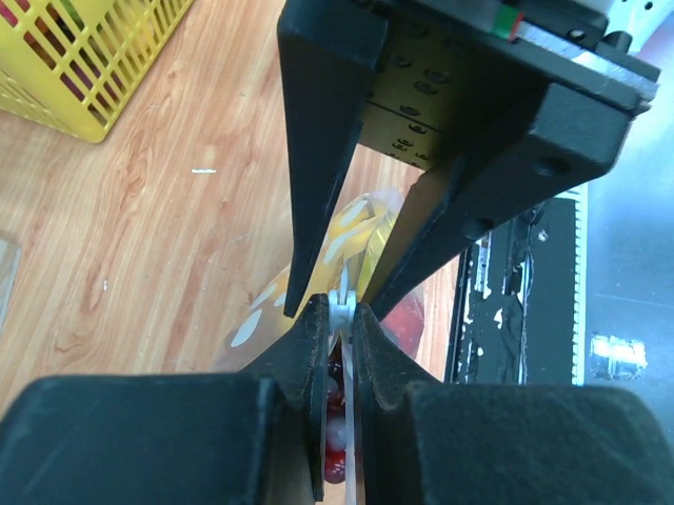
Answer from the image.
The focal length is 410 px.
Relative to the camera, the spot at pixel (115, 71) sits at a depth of 42 centimetres.
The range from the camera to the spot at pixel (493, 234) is 46 centimetres.
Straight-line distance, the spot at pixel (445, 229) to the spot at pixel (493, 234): 36 centimetres.
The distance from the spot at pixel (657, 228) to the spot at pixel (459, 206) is 49 centimetres.
